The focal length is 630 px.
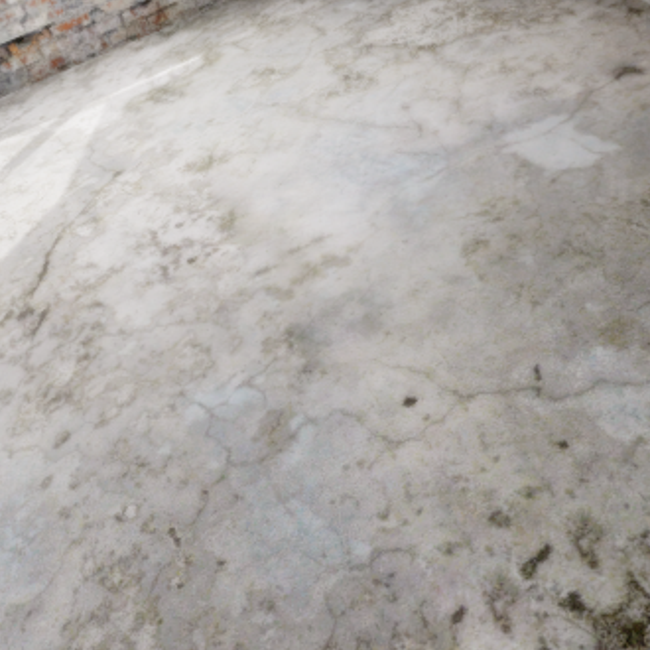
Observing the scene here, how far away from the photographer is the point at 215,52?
13.3 ft

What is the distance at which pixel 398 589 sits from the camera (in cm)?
155

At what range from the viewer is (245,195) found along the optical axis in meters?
2.84

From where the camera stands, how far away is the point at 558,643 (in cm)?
141

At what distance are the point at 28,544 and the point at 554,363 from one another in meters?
1.65

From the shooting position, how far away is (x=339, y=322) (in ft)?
7.17

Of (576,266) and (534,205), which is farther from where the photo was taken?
(534,205)

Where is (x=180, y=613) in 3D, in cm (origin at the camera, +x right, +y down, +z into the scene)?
(-38, 74, 161)

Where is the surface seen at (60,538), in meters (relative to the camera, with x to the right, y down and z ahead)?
(-0.79, 0.63, 1.83)

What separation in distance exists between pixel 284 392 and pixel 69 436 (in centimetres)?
76

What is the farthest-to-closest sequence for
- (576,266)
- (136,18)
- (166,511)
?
1. (136,18)
2. (576,266)
3. (166,511)

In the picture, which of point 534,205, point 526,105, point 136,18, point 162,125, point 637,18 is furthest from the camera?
point 136,18

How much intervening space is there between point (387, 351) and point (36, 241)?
192cm

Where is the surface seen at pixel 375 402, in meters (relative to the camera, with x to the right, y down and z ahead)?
(0.15, 0.23, 1.93)

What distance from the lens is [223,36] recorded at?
420 cm

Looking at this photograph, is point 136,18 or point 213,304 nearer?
point 213,304

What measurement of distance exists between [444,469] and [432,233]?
0.99 metres

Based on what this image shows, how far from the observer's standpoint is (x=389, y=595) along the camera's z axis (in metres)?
1.54

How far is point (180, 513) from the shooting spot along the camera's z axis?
1.81 metres

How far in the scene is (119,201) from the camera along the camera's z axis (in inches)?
120

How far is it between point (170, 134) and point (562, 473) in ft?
8.82

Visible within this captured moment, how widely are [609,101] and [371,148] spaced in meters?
1.00
